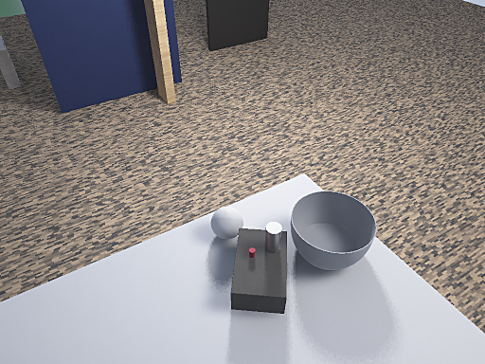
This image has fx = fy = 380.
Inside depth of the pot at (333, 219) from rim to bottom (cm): 6.4
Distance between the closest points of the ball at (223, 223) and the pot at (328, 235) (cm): 8.2
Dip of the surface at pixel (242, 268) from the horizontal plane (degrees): 0
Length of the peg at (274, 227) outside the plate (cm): 4.7
